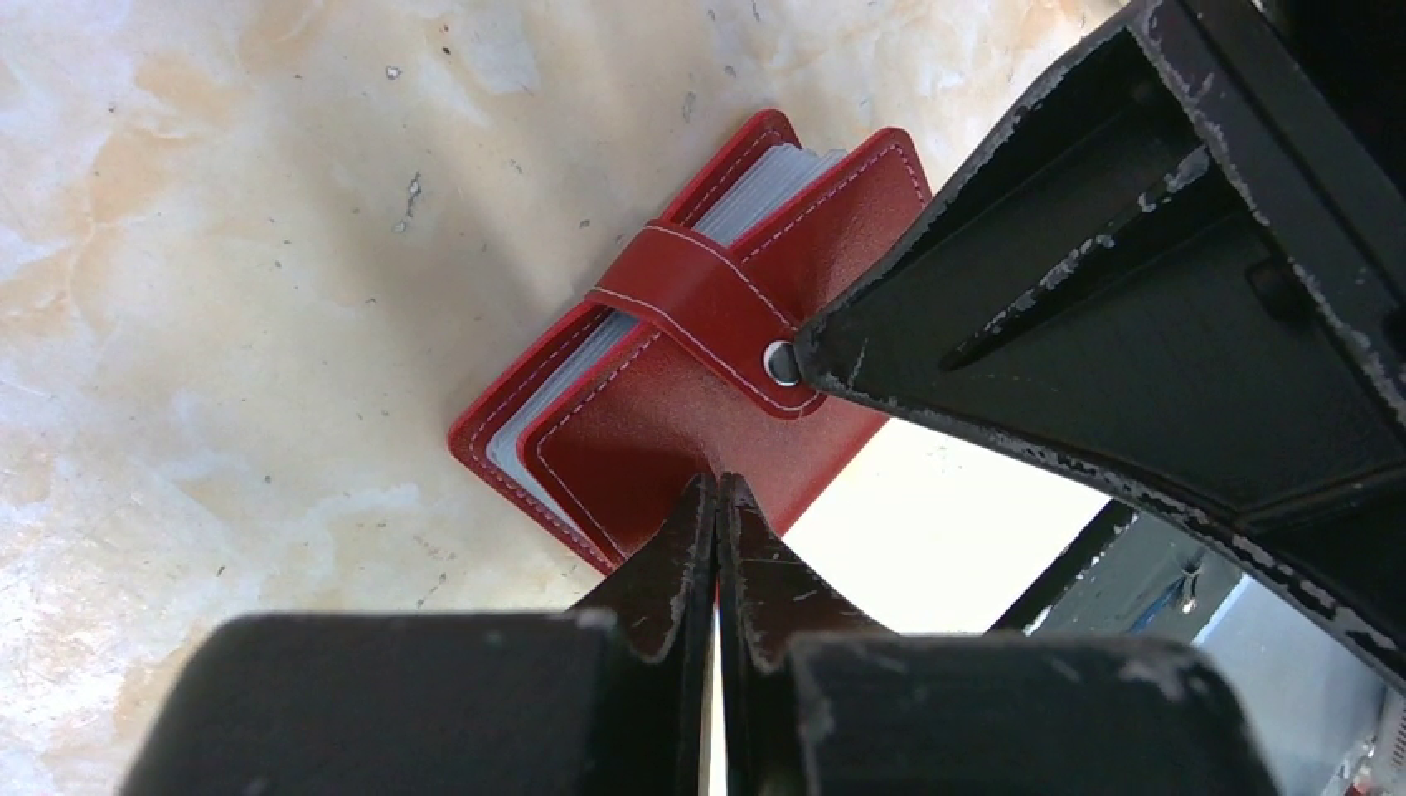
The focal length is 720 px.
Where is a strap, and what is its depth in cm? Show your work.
Location: (675, 282)
Opposite edges: (698, 358), (749, 279)
Size in the image = √((749 − 698)² + (358 − 279)²) = 94 px
Actual size ≈ 1.9 cm
Depth = focal length × actual size ÷ size in the image = 720 × 1.9 ÷ 94 = 14.6 cm
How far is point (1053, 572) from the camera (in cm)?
29.2
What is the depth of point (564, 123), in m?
0.14
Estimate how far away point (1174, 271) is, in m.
0.10
